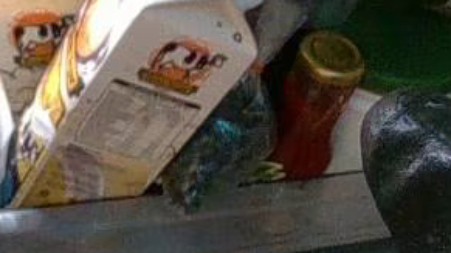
Operator: Where would the red-capped jar be in the camera's coordinate system (x right, y down, z forward)? Give x, y, z in cm.
Robot: (10.3, 0.2, 36.3)
